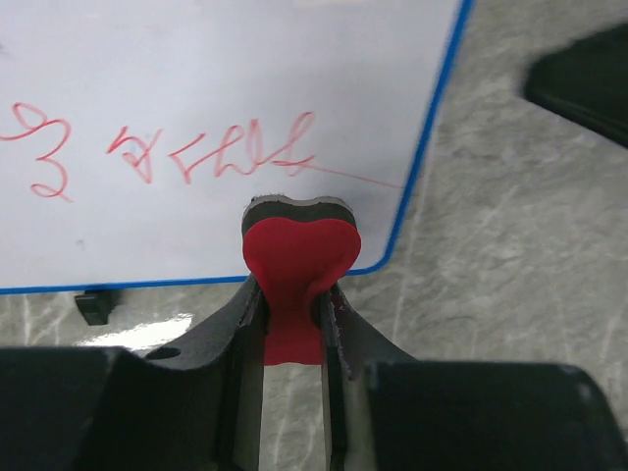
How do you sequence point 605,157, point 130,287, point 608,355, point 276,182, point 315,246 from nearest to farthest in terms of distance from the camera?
point 315,246, point 276,182, point 130,287, point 605,157, point 608,355

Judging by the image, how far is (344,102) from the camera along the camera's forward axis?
18.4 centimetres

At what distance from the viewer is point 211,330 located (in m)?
0.092

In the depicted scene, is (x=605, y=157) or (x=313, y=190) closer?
(x=313, y=190)

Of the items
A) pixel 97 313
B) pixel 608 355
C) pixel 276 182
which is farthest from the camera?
pixel 608 355

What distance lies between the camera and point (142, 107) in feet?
0.567

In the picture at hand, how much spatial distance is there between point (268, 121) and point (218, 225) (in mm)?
75

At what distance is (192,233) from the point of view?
232 mm

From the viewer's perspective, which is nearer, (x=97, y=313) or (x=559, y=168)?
(x=97, y=313)

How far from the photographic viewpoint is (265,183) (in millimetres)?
212

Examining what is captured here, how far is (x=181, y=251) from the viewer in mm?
243

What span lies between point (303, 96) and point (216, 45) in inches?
1.72

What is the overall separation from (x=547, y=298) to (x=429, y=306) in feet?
0.380

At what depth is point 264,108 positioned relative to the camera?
0.593 ft

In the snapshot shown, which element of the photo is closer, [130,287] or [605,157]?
[130,287]

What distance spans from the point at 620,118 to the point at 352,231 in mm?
87

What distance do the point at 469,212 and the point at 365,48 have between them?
0.200m

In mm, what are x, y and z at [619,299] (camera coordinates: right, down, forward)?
(292, 59, 361)

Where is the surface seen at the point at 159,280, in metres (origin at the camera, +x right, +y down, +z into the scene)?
(-0.103, 0.028, 0.259)

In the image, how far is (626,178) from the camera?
34.6 cm

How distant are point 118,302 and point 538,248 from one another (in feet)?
1.153

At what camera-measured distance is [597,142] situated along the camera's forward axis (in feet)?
1.103

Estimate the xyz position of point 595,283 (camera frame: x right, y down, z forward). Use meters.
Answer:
(0.263, 0.042, 0.354)
